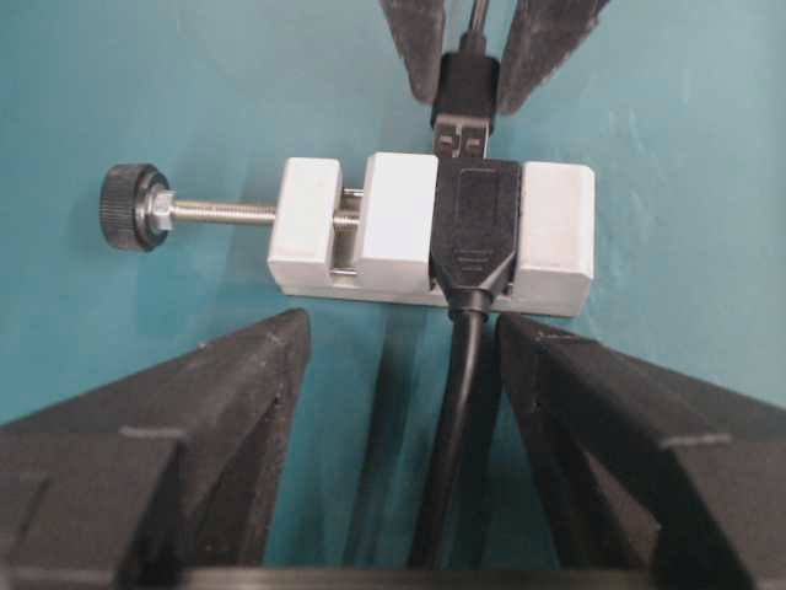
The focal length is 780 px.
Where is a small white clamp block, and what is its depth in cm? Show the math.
Pixel: (301, 240)
Endpoints: (298, 285), (311, 158)
Size in pixels = √((311 - 298)² + (285 - 158)²) = 128 px
True size ≈ 2.8 cm
Distance from the camera = focal length × true size / size in pixels = 780 × 2.8 / 128 = 17.1 cm
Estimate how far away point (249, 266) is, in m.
0.186
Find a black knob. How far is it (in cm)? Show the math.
Pixel: (129, 184)
Endpoints: (131, 250), (136, 163)
Size in pixels = √((136 - 131)² + (250 - 163)²) = 87 px
True size ≈ 1.9 cm
Distance from the camera = focal length × true size / size in pixels = 780 × 1.9 / 87 = 17.0 cm
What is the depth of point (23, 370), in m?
0.178
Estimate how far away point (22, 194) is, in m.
0.198
